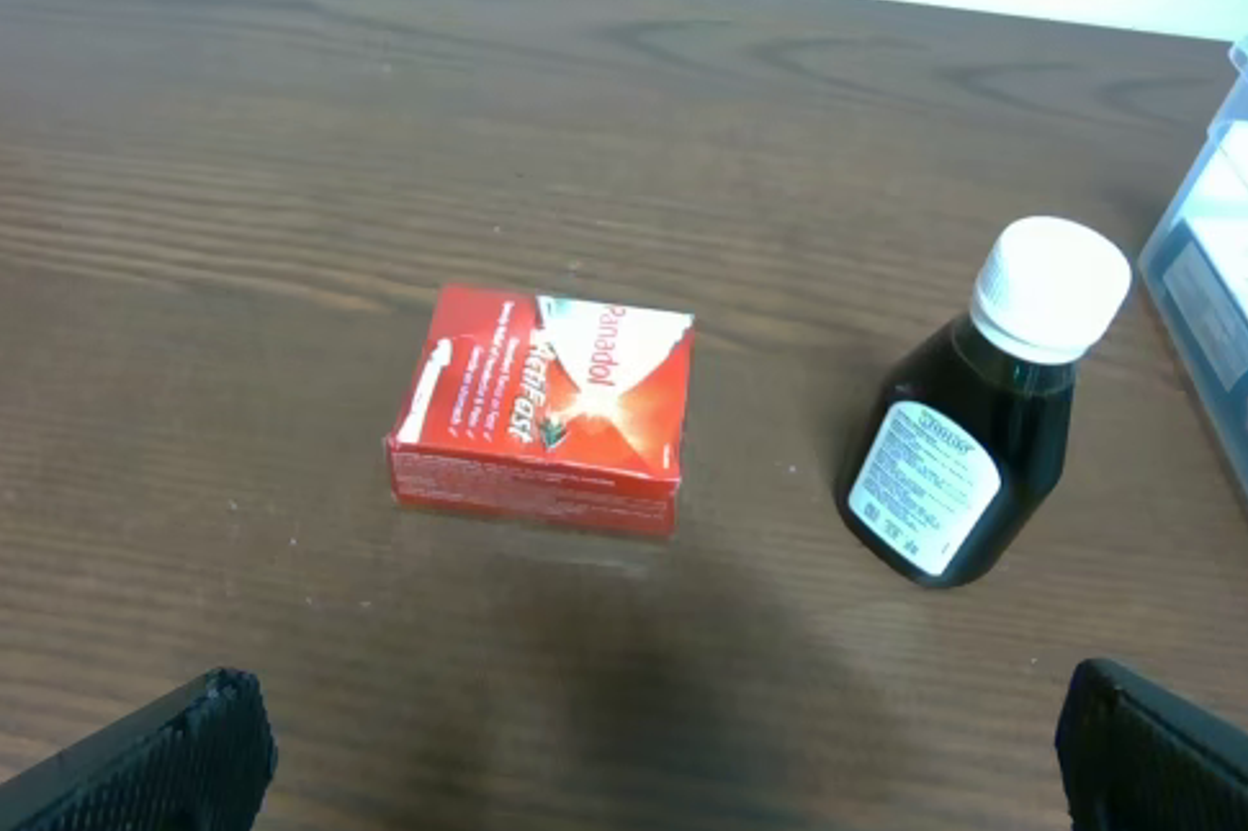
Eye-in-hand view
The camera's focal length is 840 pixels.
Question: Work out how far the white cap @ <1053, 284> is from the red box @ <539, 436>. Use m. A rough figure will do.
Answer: 0.14

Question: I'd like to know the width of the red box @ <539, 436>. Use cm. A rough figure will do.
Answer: 8

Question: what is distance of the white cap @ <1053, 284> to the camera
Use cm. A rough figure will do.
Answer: 18

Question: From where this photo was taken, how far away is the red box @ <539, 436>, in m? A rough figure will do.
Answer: 0.24

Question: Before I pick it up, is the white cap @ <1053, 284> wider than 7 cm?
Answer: No.

